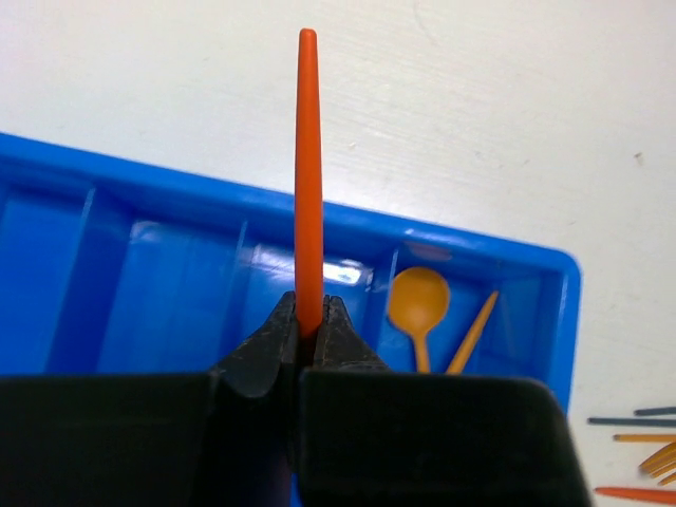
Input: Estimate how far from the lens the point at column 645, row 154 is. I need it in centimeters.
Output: 31 cm
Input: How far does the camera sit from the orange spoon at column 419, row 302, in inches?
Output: 11 in
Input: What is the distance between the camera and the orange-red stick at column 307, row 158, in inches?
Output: 4 in
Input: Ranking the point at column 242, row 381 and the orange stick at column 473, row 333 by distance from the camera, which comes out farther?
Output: The orange stick at column 473, row 333
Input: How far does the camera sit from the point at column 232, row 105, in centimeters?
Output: 29 cm
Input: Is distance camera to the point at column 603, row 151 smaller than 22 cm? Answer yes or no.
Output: No
